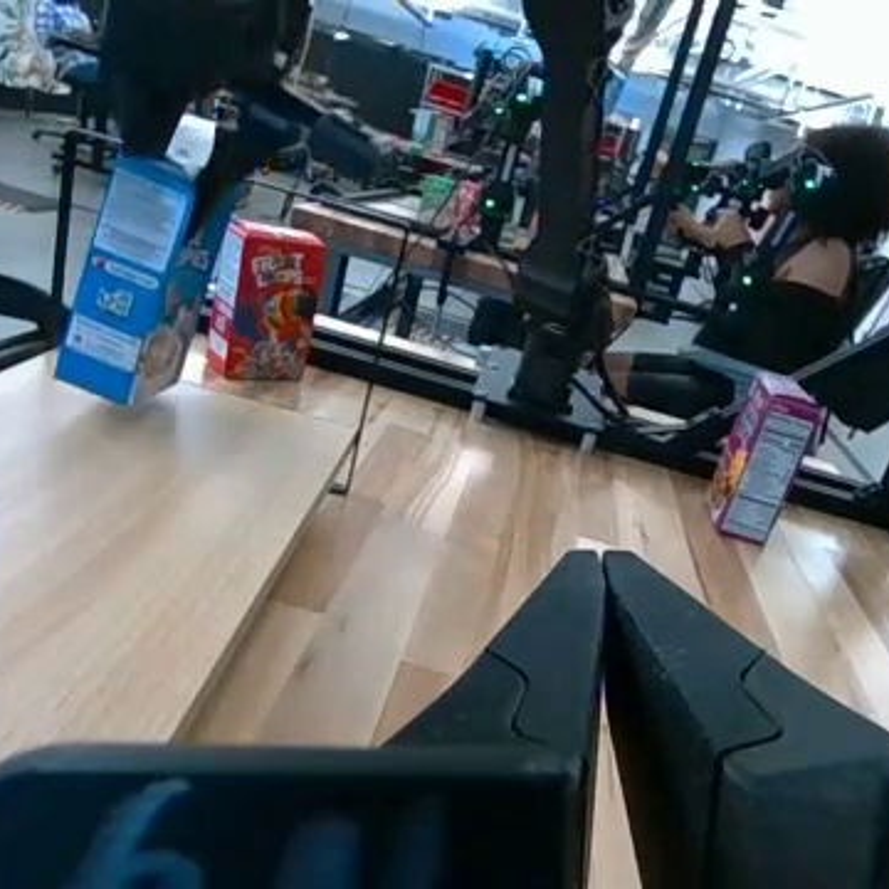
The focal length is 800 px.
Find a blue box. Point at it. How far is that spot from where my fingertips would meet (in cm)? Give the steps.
Where the fingertips would meet: at (610, 592), depth ≈ 11.0 cm
Blue box: at (144, 275), depth ≈ 40.7 cm
Forward = object depth - fingertip depth = 40.7 - 11.0 = 29.7 cm
Right of the fingertips ≈ -21.0 cm
Down from the fingertips ≈ -11.0 cm
Distance = √(forward² + right² + down²) = √(29.7² + (-21.0)² + (-11.0)²) = 38.0 cm
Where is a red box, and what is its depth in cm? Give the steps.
Location: (270, 258)
Edge pixels: (250, 378), (278, 228)
Apparent size = √((278 - 250)² + (378 - 228)²) = 153 px
Real size ≈ 12.7 cm
Depth = focal length × real size / apparent size = 800 × 12.7 / 153 = 66.4 cm
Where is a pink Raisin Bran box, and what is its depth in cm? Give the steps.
Location: (769, 440)
Edge pixels: (726, 532), (797, 385)
Apparent size = √((797 - 726)² + (532 - 385)²) = 163 px
Real size ≈ 13.0 cm
Depth = focal length × real size / apparent size = 800 × 13.0 / 163 = 63.8 cm
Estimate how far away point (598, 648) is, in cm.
7.6
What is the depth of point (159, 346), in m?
0.44
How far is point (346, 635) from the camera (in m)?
0.39
